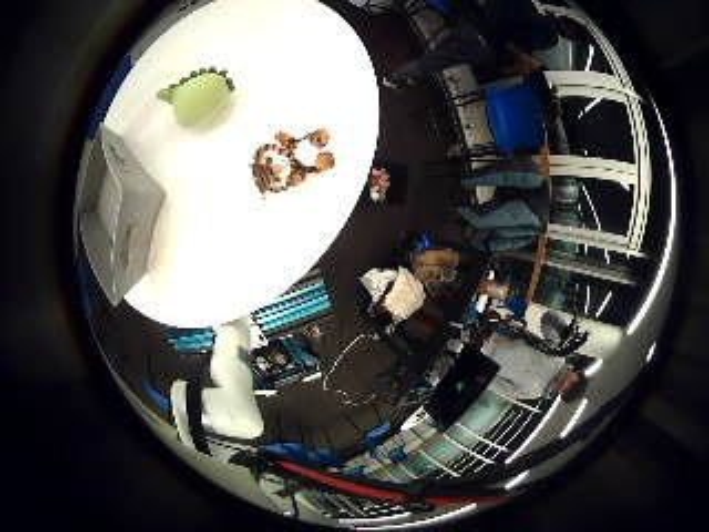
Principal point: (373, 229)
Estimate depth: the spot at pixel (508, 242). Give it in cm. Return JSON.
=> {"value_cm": 106.9}
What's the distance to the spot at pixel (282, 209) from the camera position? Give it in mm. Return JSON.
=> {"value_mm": 330}
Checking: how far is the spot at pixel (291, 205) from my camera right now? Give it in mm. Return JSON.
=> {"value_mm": 340}
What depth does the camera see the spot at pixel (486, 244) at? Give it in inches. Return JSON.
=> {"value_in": 46.6}
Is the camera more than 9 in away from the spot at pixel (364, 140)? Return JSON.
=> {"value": true}
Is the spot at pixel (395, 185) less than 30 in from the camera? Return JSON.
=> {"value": false}
